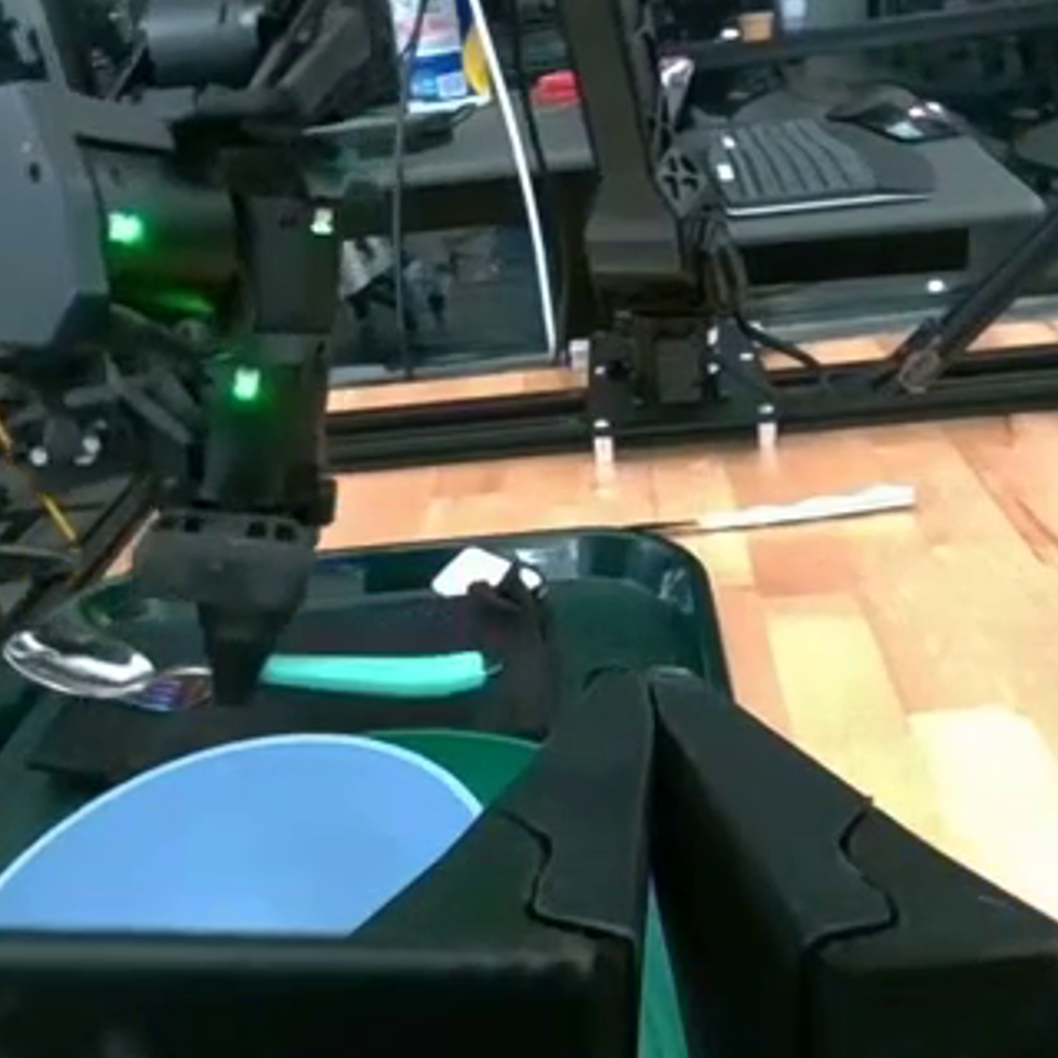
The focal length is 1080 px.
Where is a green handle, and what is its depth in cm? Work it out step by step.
Pixel: (447, 676)
Endpoints: (262, 677), (487, 673)
Span in the image = √((487 - 262)² + (677 - 673)²) = 225 px
Physical span ≈ 9.9 cm
Distance from the camera = focal length · physical span / span in the image = 1080 · 9.9 / 225 = 47.5 cm
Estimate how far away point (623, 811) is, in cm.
7.4
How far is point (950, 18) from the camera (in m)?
3.509
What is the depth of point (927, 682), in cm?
46.0
